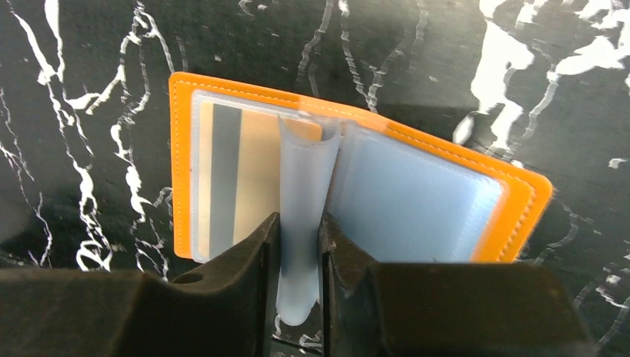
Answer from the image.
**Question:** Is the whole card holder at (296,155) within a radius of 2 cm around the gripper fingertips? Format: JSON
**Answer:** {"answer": false}

